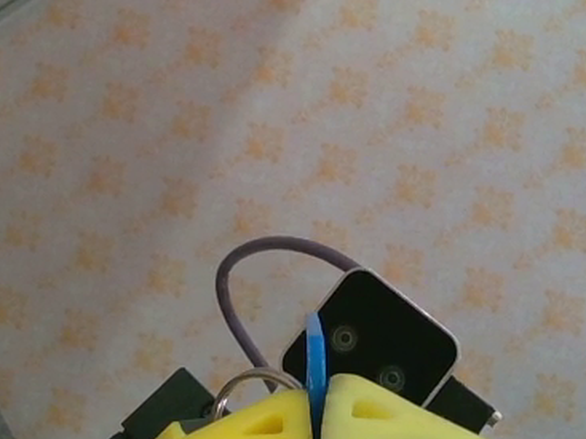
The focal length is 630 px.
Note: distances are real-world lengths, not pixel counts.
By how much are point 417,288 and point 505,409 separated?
6.59 inches

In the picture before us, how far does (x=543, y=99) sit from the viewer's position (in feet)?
2.359

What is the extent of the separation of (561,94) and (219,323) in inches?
19.08

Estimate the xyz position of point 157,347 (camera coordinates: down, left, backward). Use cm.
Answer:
(15.1, 16.1, -76.3)

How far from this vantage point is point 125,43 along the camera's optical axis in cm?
78.4

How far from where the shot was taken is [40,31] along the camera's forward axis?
0.797m

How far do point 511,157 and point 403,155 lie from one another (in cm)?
12.7

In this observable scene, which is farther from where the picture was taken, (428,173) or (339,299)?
(428,173)

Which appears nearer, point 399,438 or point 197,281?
point 399,438

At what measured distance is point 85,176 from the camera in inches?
30.82

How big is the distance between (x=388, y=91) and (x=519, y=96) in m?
0.154

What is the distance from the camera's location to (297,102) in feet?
2.484

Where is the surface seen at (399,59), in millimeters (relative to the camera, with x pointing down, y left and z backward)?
(-193, -129, -744)

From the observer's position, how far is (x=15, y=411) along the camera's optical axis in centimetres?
77.8

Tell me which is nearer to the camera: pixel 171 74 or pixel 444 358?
pixel 444 358

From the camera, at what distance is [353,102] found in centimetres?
74.9

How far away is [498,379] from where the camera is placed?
2.350ft

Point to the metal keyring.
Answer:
(232, 383)
